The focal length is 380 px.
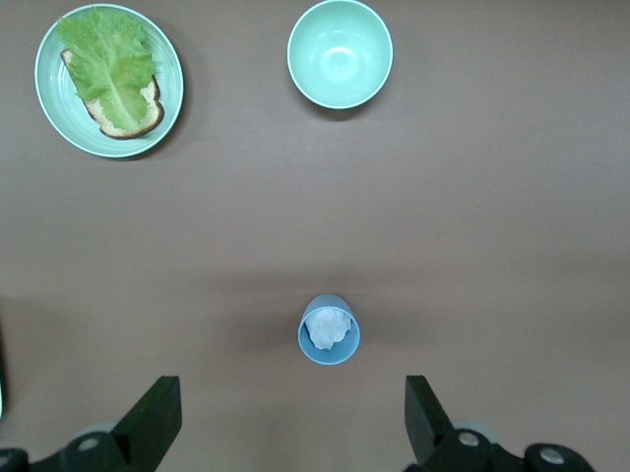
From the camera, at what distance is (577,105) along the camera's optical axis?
0.551 m

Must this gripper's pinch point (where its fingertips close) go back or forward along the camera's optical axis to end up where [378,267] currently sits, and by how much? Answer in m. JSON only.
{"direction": "forward", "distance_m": 0.421}

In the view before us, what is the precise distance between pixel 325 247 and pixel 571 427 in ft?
1.679

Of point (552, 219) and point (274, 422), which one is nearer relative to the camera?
point (552, 219)

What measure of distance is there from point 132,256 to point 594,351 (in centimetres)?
74.4

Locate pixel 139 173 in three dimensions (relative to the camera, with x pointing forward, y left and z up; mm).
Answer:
(559, 263, 98)

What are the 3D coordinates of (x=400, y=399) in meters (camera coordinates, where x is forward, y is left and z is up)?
(0.619, -0.134, -0.260)

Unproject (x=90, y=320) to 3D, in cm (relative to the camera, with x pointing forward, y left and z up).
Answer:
(59.2, 35.7, -12.5)

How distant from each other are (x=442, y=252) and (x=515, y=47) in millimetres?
309

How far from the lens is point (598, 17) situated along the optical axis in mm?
533

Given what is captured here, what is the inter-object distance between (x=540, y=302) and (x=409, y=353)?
22.1 cm

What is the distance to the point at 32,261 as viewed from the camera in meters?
0.576

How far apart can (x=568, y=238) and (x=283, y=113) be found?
472 mm

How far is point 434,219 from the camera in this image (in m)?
0.574

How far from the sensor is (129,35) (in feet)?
1.638

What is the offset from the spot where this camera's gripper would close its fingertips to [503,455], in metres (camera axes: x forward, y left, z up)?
(-0.060, -0.061, 0.003)

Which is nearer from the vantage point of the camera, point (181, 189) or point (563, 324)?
point (181, 189)

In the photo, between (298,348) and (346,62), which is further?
(298,348)

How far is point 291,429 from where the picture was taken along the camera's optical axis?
0.625 m

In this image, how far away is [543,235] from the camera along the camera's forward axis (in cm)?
58.0

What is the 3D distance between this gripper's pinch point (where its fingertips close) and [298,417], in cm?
51.1

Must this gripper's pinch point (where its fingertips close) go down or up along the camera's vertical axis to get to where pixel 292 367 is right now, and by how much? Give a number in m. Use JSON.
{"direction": "down", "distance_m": 0.141}

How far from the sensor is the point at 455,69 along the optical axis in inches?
21.32

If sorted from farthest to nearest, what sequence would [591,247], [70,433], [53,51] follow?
[70,433], [591,247], [53,51]

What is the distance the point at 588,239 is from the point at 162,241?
2.131ft

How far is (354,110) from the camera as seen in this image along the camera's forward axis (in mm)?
549

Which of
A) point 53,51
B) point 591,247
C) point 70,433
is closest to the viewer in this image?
point 53,51
